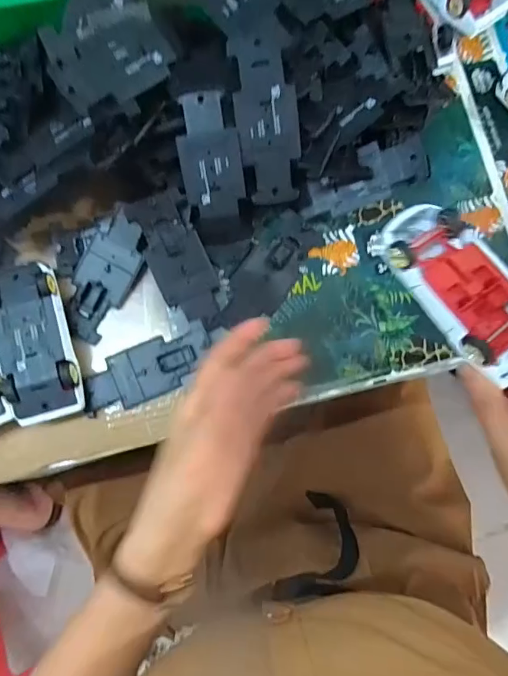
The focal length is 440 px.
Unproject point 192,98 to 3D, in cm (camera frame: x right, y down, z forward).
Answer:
(-4.7, -18.5, 34.0)

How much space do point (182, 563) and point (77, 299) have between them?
0.233 metres

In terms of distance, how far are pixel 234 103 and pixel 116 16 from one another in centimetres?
11.0

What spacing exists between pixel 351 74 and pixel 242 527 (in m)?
0.452

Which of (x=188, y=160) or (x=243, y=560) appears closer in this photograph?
(x=188, y=160)

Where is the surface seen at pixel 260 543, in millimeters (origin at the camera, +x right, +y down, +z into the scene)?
(6, 210, 450)

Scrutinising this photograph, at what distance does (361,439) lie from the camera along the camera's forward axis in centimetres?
54.0

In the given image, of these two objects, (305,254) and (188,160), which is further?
(305,254)

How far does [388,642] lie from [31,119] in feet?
1.419

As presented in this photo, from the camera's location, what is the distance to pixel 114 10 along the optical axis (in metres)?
0.335

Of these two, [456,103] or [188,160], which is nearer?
[188,160]

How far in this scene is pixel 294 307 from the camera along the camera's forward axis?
39.8cm

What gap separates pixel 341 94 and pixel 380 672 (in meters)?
0.406

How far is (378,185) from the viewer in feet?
1.229

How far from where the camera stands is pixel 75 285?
0.386 meters

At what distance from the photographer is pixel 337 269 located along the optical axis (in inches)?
15.91

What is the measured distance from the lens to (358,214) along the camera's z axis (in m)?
0.411

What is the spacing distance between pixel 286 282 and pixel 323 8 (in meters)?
0.223

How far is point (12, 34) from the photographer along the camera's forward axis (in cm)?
35.6

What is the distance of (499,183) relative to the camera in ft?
1.369

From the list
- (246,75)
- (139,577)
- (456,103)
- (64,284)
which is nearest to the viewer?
(139,577)

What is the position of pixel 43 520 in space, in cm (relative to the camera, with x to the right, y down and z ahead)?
(-48.0, 41.6, 100.2)

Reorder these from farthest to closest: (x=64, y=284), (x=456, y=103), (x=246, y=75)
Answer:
(x=456, y=103) → (x=64, y=284) → (x=246, y=75)
